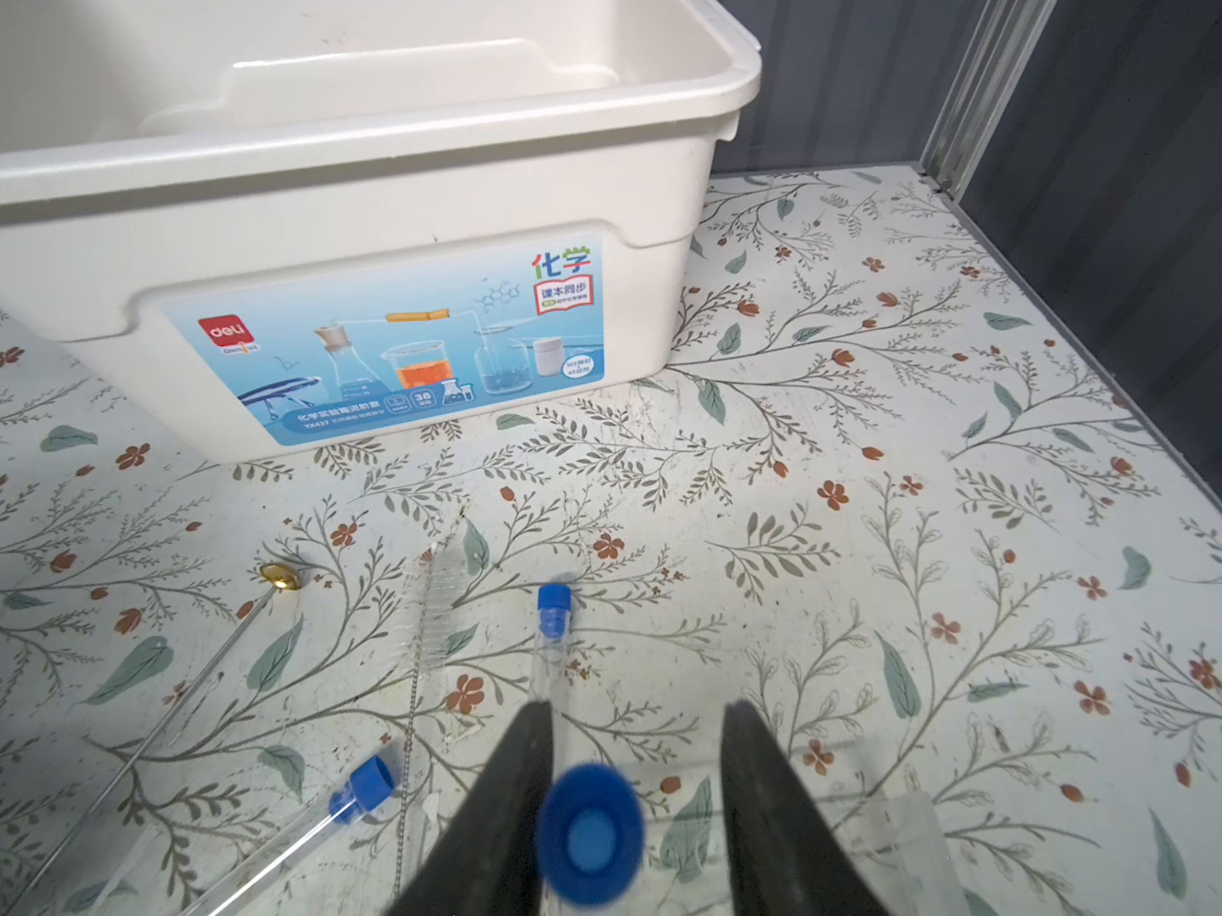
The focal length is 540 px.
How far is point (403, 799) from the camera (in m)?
0.21
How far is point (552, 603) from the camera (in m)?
0.25
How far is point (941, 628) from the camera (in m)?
0.26
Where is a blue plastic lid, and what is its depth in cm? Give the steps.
Pixel: (590, 828)
Opposite edges: (536, 834), (643, 834)
Apparent span = 643 - 536 = 107 px
True span ≈ 1.4 cm
Distance = focal length · true span / apparent span = 540 · 1.4 / 107 = 7.1 cm
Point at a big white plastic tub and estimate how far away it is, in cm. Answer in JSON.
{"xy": [234, 165], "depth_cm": 17.1}
